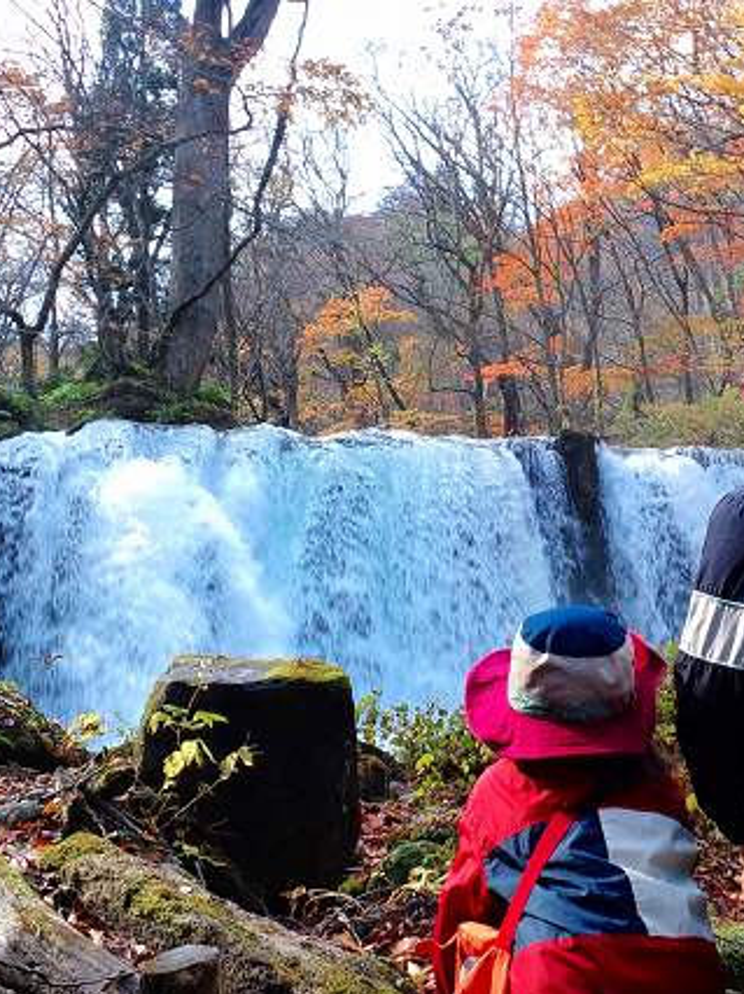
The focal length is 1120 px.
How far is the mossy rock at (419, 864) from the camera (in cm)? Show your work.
Edge pixels: (381, 865), (450, 859)
Physical size ~ 30.2 cm
Apparent size = sqrt((450 - 381)**2 + (865 - 859)**2) = 69 px
Distance from the camera = focal length * physical size / apparent size = 1120 * 30.2 / 69 = 490.2 cm
